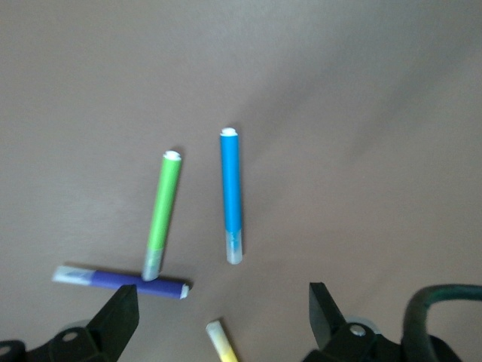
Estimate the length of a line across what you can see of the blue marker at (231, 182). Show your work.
Real size ≈ 13.7 cm
Edges: (229, 127), (235, 264)
Apparent size = √((235 - 229)² + (264 - 127)²) = 137 px
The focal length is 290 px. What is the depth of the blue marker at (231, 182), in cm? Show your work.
Depth = focal length × real size / apparent size = 290 × 13.7 / 137 = 29.0 cm
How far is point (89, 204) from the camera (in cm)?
27.9
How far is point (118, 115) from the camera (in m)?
0.261
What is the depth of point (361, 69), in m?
0.261
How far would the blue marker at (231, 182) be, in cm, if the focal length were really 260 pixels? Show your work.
Depth = focal length × real size / apparent size = 260 × 13.7 / 137 = 26.0 cm
